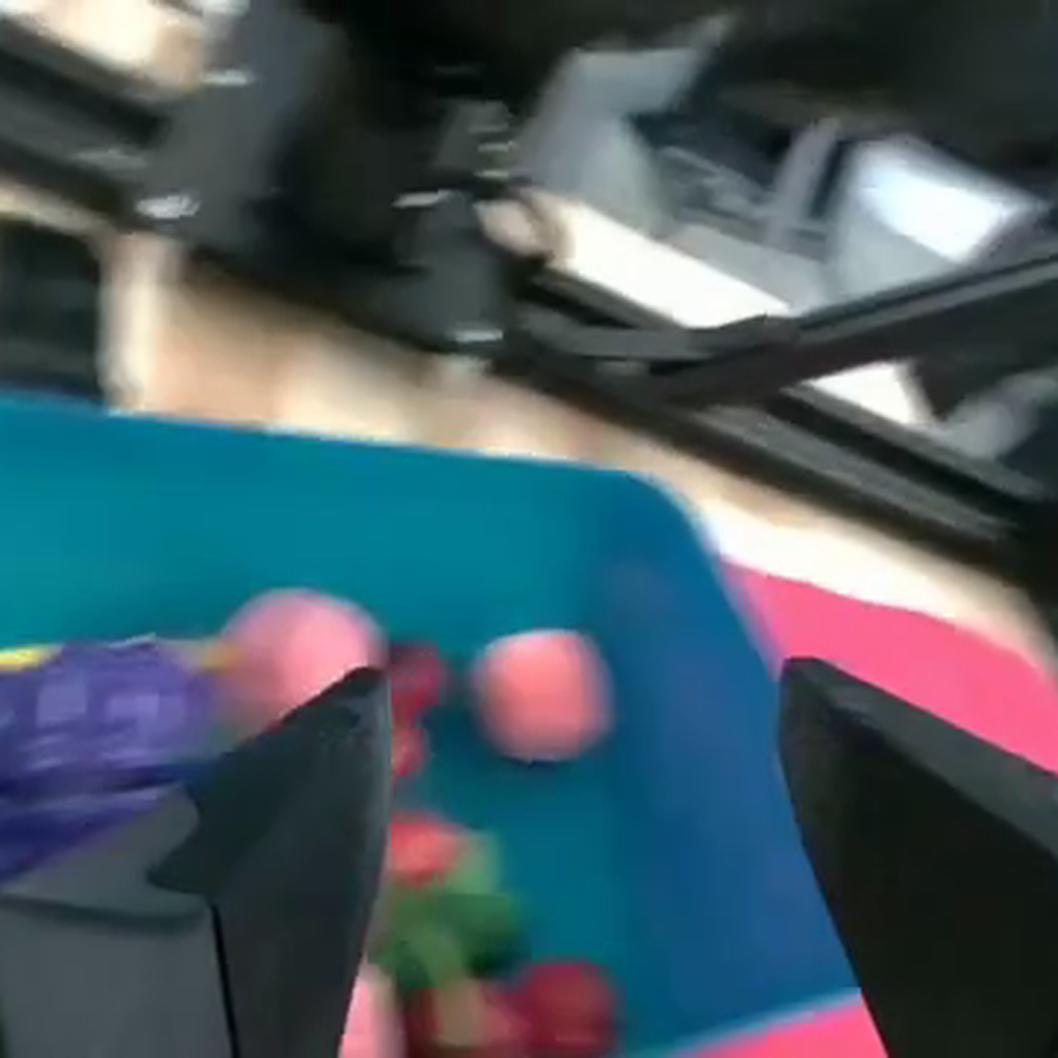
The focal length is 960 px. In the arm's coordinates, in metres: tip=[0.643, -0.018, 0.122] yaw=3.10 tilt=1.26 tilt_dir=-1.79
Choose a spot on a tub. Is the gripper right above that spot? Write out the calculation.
Tub: at (280, 501)
Going straight down, the gripper lands at: (275, 1054)
Offset right in the image ≈ -0.032 m
Offset up in the image ≈ 0.084 m
Image right, in the arm's axes = (cos(yaw), sin(yaw)) = (cos(3.10), sin(3.10)) = (-0.999, 0.042)
Image up, in the arm's axes = (-sin(yaw), cos(yaw)) = (-0.042, -0.999)
Move = offset right · image right + offset up · image up = -0.032 · (-0.999, 0.042) + 0.084 · (-0.042, -0.999) = (0.028, -0.085) m
Goal = tip + move = (0.643, -0.018) + (0.028, -0.085) = (0.671, -0.103) m
Length of the move = √(0.028² + (-0.085)²) = 0.089 m
Lined up (within 0.02 m)? 0.089 ≥ 0.02, so no
